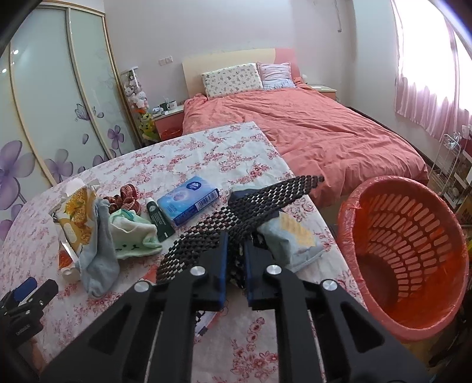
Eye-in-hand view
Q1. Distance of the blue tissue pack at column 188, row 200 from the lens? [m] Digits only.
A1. 0.228

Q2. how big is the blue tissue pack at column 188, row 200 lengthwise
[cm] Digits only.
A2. 7.4

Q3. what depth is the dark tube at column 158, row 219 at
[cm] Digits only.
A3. 22.5

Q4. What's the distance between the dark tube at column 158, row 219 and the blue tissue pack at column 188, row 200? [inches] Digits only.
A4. 2.0

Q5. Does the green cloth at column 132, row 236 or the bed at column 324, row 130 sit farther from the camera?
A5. bed

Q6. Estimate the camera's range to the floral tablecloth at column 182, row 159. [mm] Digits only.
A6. 353

